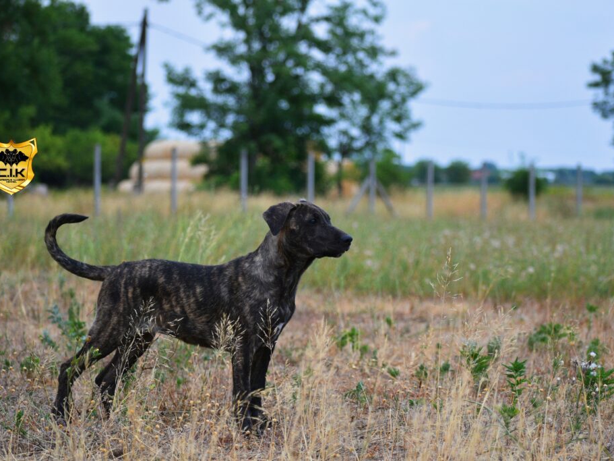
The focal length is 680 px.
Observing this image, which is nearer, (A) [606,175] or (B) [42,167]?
(A) [606,175]

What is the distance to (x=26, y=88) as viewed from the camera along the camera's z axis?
2173 centimetres

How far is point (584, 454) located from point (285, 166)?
977 inches

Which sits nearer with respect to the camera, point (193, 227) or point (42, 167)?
point (193, 227)

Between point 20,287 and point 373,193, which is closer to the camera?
point 20,287

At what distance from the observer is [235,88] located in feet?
89.8

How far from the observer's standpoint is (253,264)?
431 centimetres

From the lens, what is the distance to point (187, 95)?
26827mm

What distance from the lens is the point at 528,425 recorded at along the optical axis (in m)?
3.78

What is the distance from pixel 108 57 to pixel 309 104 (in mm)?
26918

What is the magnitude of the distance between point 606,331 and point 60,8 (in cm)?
2611

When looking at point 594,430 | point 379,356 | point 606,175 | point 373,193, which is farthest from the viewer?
point 606,175

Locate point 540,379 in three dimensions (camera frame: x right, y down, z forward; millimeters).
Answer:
(1730, 1102, 4978)

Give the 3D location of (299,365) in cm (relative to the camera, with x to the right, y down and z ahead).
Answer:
(-6, 115, 576)

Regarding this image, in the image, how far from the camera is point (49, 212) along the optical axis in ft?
46.2

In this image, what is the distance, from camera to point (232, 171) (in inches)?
1127

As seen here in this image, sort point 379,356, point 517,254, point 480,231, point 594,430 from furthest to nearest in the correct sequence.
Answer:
point 480,231 → point 517,254 → point 379,356 → point 594,430

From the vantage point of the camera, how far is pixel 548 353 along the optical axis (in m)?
5.51

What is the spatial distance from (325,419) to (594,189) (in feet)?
109

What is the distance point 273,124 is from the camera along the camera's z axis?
27.7 m

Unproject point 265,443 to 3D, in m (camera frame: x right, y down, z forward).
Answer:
(-0.25, 1.28, 4.07)

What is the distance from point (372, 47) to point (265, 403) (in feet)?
84.1

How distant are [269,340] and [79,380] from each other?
1815 millimetres
